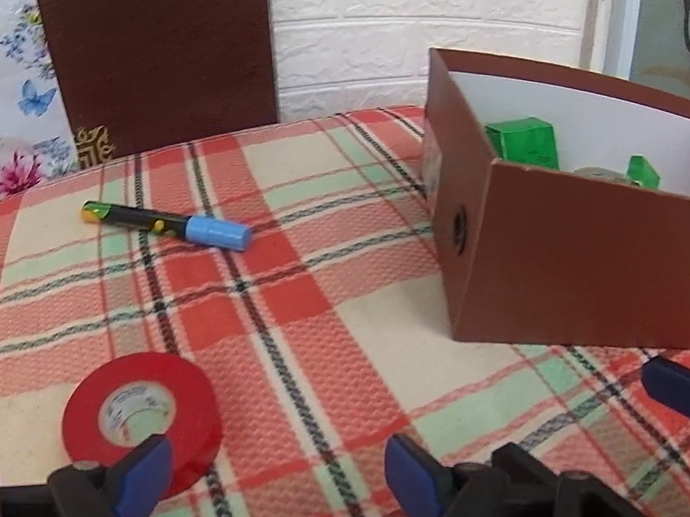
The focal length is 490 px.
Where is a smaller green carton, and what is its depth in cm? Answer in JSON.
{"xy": [522, 141], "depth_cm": 29.8}
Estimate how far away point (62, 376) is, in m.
0.250
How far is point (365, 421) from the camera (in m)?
0.220
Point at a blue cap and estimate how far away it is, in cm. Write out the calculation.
Pixel: (203, 230)
Opposite edges: (186, 227), (251, 238)
Size in the image = sqrt((251 - 186)^2 + (238 - 227)^2) = 66 px
True size: about 4.5 cm
Depth = focal length * true size / size in the image = 490 * 4.5 / 66 = 33.4 cm
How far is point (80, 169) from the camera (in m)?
0.443
